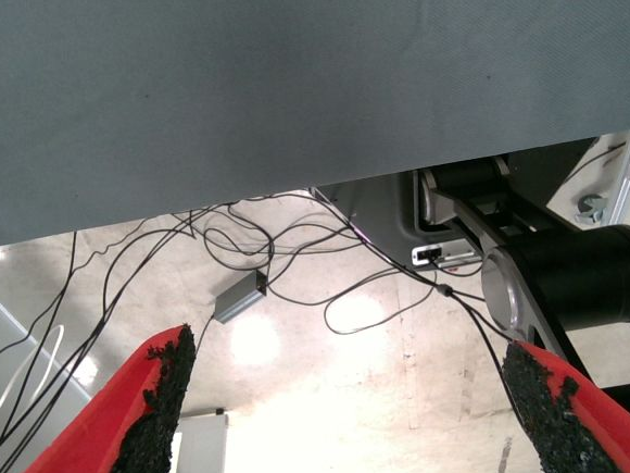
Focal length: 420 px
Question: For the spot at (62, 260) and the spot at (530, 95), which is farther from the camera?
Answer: The spot at (62, 260).

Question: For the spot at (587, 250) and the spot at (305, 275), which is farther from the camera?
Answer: The spot at (305, 275).

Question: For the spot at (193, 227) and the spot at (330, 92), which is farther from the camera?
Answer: The spot at (193, 227).

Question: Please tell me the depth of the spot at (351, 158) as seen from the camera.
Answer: 22.0cm.

